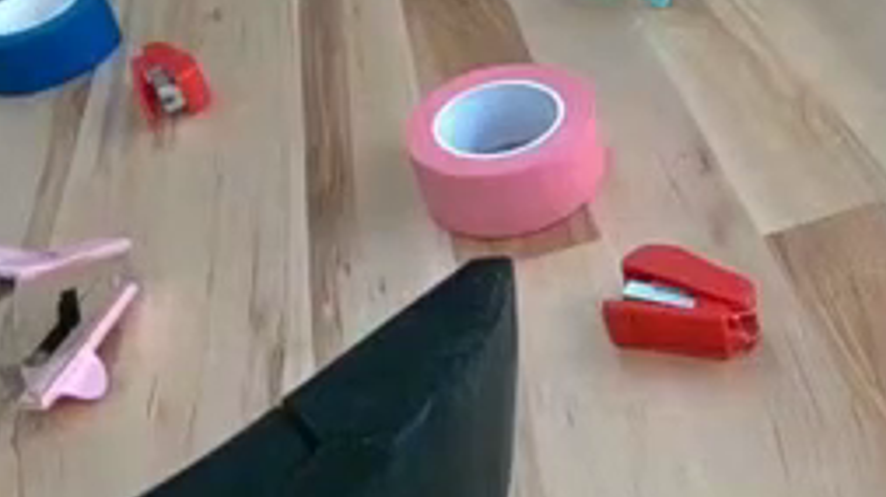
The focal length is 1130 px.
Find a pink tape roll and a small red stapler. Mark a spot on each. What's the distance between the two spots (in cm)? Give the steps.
Pink tape roll: at (506, 138), depth ≈ 36.8 cm
Small red stapler: at (684, 313), depth ≈ 29.0 cm
Offset in the image plane ≈ 6.8 cm
Depth offset = 36.8 - 29.0 = 7.8 cm
Total distance = √(offset in the image plane² + depth offset²) = √(6.8² + 7.8²) = 10.3 cm
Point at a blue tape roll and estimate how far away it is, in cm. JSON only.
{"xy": [40, 33], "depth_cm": 46.6}
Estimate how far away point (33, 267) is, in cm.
30.8
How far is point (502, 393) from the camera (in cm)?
9.5
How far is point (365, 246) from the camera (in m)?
0.356
